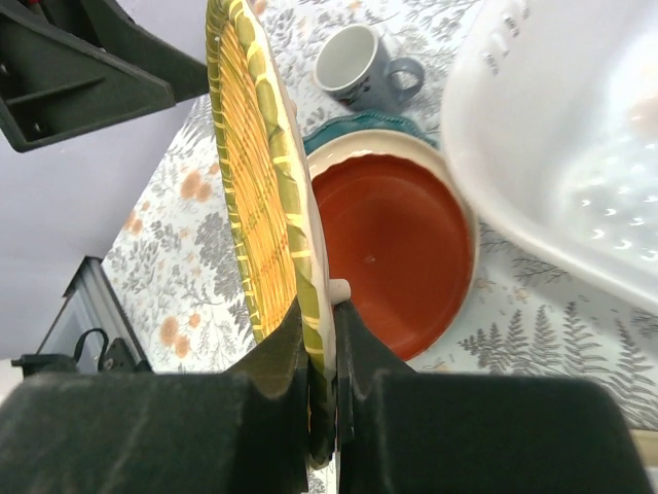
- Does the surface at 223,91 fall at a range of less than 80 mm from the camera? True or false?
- false
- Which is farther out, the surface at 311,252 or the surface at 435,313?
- the surface at 435,313
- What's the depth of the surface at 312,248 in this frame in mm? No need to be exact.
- 90 mm
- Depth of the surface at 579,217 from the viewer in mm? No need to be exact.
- 298 mm
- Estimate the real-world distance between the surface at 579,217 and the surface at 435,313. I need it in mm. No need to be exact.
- 129 mm
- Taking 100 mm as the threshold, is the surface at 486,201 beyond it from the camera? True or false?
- true
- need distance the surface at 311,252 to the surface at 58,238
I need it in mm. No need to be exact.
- 770 mm
